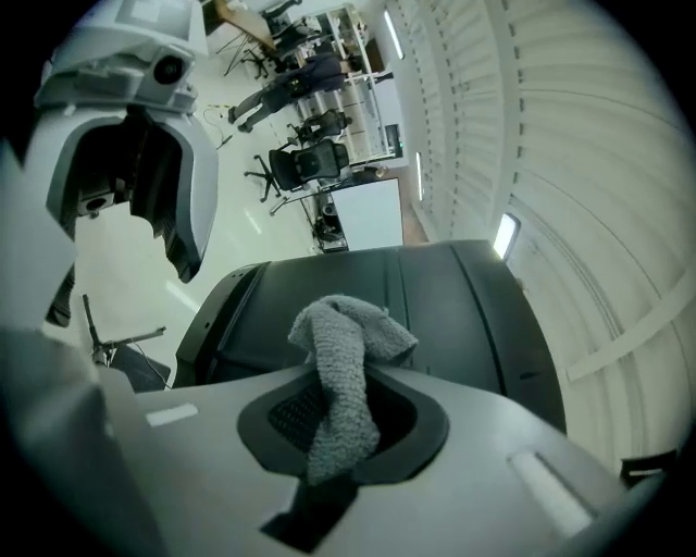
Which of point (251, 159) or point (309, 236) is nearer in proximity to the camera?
point (251, 159)

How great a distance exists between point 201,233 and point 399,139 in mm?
4872

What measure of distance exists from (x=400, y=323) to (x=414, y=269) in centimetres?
11.7

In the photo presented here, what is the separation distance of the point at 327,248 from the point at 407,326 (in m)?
3.59

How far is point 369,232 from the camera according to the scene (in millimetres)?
2430

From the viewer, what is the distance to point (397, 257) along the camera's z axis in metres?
0.33

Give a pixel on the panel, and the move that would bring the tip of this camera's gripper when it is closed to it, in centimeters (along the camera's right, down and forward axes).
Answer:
(458,305), offset (17.3, -1.1, 11.6)

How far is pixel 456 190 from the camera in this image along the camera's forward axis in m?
2.52

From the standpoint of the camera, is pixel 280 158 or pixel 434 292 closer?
pixel 434 292

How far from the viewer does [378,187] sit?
6.275 ft

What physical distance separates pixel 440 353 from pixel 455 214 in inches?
137.49

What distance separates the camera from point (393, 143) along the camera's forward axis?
3.35m

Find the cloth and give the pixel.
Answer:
[342,370]

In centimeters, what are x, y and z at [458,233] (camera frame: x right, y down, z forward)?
(209.0, -85.5, 275.9)

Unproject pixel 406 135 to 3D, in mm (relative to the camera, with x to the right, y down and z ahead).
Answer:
(1364, -3445, 3106)

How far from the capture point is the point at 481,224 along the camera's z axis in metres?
1.96

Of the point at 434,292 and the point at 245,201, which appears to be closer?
the point at 434,292

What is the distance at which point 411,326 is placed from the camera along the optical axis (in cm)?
21.6

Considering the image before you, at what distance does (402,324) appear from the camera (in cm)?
22.0
